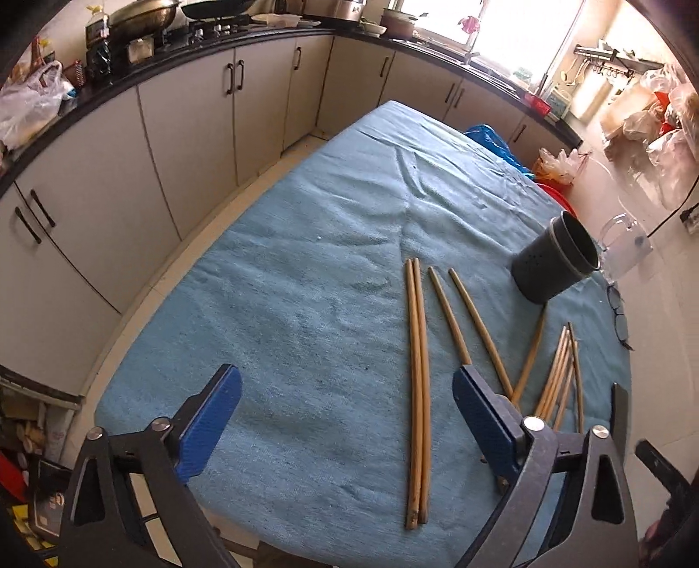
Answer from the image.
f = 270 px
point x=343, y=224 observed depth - 10 in
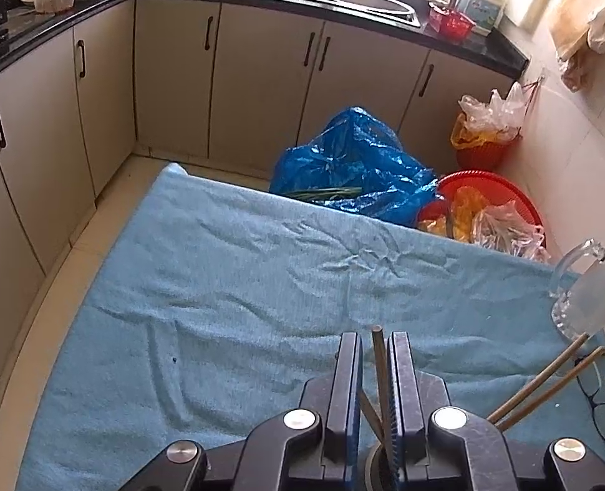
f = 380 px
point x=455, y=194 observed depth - 34 in
